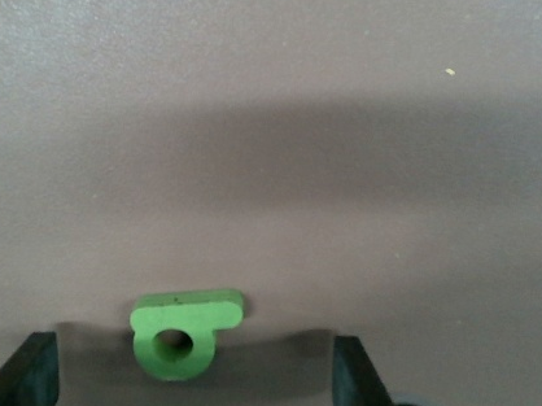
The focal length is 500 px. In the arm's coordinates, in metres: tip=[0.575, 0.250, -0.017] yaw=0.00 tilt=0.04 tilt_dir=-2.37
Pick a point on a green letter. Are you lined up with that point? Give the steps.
Green letter: pixel (180, 330)
Where the gripper would land: (199, 349)
Error right in the picture ≈ -0.004 m
Error up in the picture ≈ 0.012 m
Picture right, in the arm's axes = (cos(yaw), sin(yaw)) = (cos(0.00), sin(0.00)) = (1.000, 0.000)
Picture up, in the arm's axes = (-sin(yaw), cos(yaw)) = (0.000, 1.000)
Move = error right · picture right + error up · picture up = -0.004 · (1.000, 0.000) + 0.012 · (0.000, 1.000) = (-0.004, 0.012) m
Target = tip + move = (0.575, 0.250) + (-0.004, 0.012) = (0.571, 0.262) m
Distance to move = √((-0.004)² + 0.012²) = 0.013 m
Lined up (within 0.02 m)? 0.013 < 0.02, so yes
